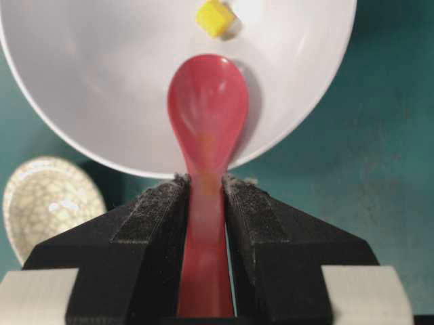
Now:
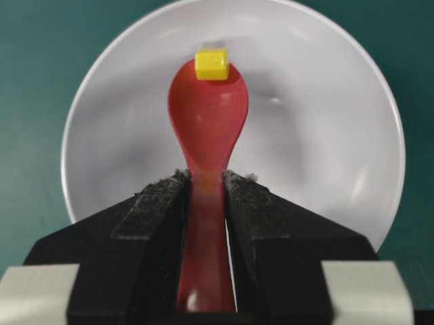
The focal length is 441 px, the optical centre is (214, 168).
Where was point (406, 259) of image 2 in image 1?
[368, 120]
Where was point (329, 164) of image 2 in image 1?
[299, 15]
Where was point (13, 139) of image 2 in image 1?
out of view
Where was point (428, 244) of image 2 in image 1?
[393, 106]
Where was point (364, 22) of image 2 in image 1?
out of view
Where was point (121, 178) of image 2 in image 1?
[79, 18]
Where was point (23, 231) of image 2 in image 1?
out of view
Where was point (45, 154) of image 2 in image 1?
out of view
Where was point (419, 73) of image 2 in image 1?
out of view
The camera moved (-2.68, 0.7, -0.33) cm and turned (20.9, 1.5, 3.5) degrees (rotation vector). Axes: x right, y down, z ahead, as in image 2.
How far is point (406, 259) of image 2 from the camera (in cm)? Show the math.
In image 1: (368, 120)
Lens distortion: small
Without the rotation = (368, 120) rotated by (-20.9, -1.5, -3.5) degrees = (360, 274)
Shift in x = 360 - 406 = -46 px
Pixels from centre = 360 - 214 = 146 px
Depth = (focal length * move right - pixels from centre * move ahead) / shift = (441 * (-2.68) - 146 * (-0.33)) / (-46) = (-1181.88 - (-48.18)) / (-46) = -1133.7 / (-46) = 24.6 cm
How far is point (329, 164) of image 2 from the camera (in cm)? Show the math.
In image 1: (299, 15)
Lens distortion: small
Without the rotation = (299, 15) rotated by (-20.9, -1.5, -3.5) degrees = (278, 178)
Shift in x = 278 - 329 = -51 px
Pixels from centre = 278 - 214 = 64 px
Depth = (focal length * move right - pixels from centre * move ahead) / shift = (441 * (-2.68) - 64 * (-0.33)) / (-51) = (-1181.88 - (-21.12)) / (-51) = -1160.76 / (-51) = 22.8 cm
